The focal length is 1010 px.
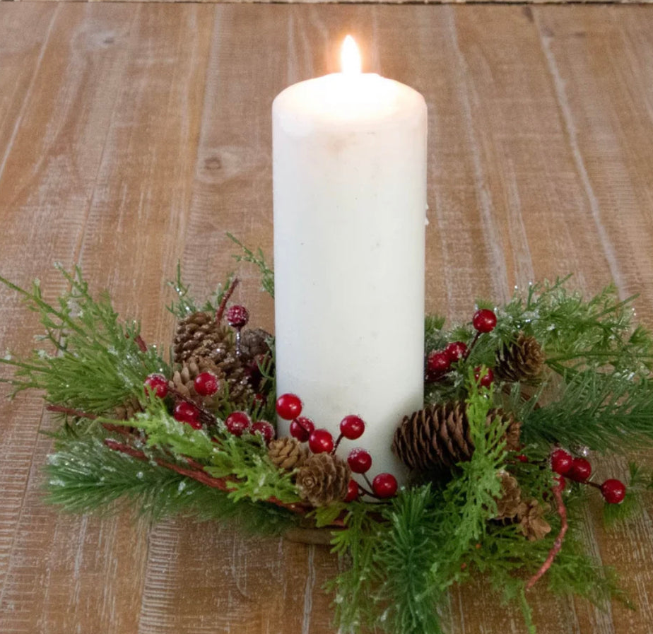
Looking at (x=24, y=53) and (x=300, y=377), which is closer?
(x=300, y=377)

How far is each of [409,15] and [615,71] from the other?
12.0 inches

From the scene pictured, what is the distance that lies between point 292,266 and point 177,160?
577 mm

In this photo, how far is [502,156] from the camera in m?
1.06

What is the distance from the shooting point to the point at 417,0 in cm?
143

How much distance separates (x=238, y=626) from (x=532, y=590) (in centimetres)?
15

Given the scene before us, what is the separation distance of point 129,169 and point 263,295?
0.97ft

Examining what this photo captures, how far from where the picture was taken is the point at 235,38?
131 cm

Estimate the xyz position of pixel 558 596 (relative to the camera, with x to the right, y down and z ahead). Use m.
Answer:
(0.12, 0.14, 0.52)

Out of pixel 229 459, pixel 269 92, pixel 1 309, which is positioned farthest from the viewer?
pixel 269 92

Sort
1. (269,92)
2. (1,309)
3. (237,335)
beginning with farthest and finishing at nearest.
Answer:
1. (269,92)
2. (1,309)
3. (237,335)

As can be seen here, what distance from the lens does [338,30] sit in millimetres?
1337

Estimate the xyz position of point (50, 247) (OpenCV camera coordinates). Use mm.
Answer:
(-249, -62, 909)

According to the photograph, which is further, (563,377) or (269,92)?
(269,92)

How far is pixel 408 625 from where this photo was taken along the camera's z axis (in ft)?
1.51

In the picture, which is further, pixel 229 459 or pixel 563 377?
pixel 563 377

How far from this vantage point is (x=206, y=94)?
1186 millimetres

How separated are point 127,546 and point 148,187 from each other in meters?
0.51

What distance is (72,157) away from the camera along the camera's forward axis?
3.48 feet

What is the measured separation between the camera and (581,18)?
1.37 metres

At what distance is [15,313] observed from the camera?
808 millimetres

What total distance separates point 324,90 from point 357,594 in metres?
0.24

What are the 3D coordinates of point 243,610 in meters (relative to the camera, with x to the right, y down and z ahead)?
(-0.04, 0.15, 0.52)
